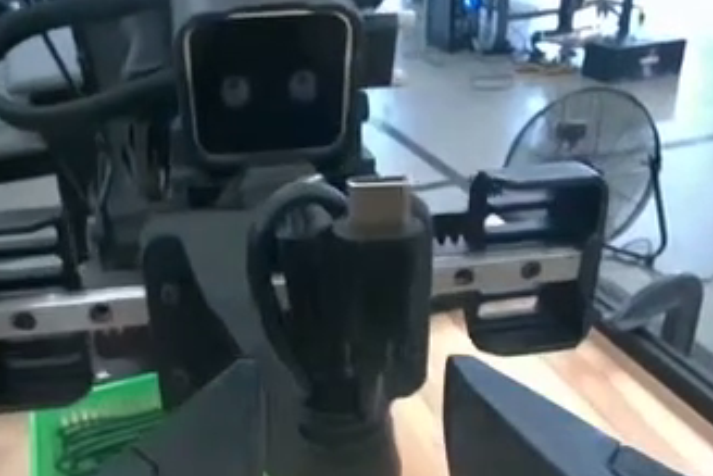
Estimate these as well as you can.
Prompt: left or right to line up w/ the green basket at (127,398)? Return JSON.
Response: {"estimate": "left"}

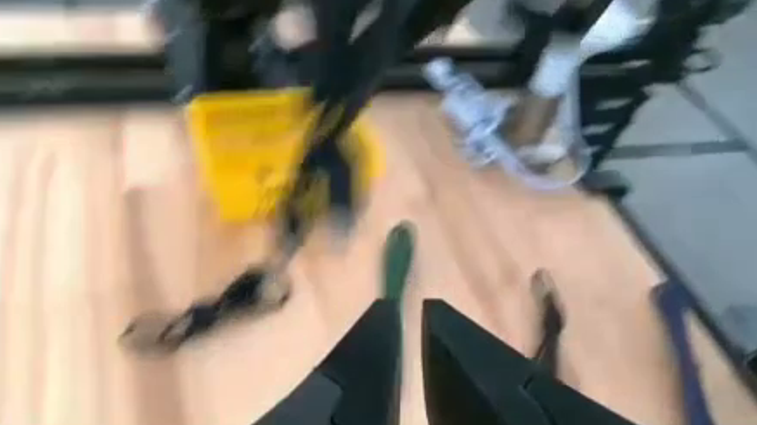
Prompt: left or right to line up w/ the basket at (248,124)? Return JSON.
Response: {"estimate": "left"}

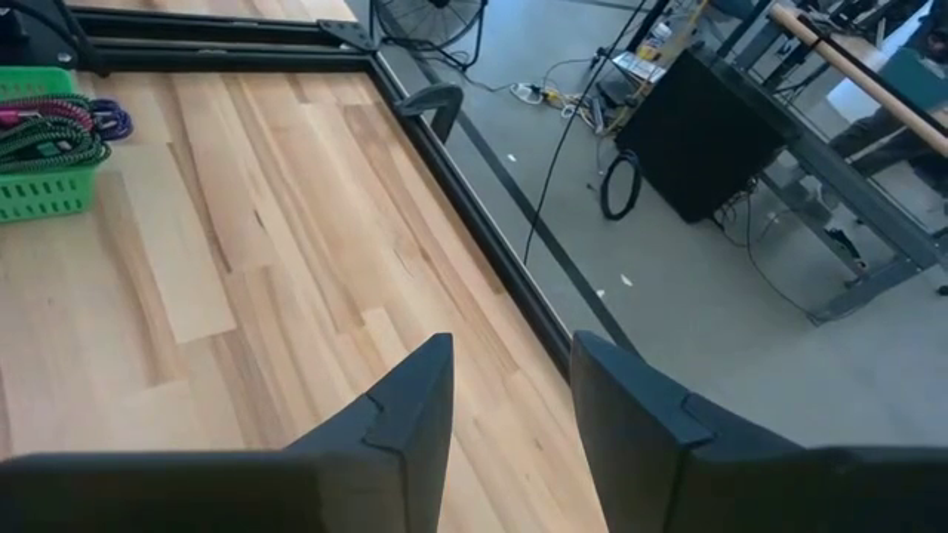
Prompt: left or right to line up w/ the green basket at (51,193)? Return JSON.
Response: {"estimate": "left"}

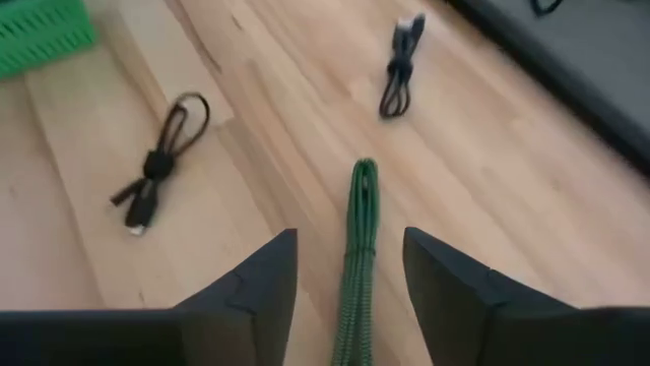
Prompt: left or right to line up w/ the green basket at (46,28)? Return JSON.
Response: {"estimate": "left"}

